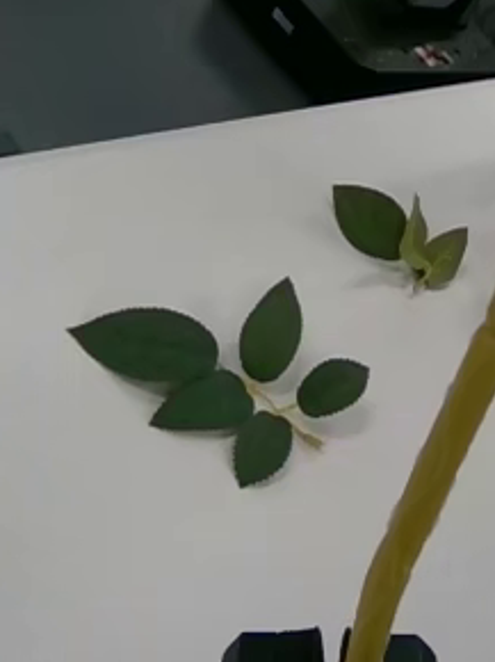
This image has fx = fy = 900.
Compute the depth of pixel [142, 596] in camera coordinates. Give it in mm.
approx. 398 millimeters
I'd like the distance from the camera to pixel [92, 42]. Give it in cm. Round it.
approx. 202 centimeters
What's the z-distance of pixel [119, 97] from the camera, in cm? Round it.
approx. 193 centimeters
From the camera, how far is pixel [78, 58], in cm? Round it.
approx. 196 centimeters
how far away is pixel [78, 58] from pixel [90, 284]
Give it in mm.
approx. 1601 millimeters
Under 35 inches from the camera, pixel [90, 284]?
yes
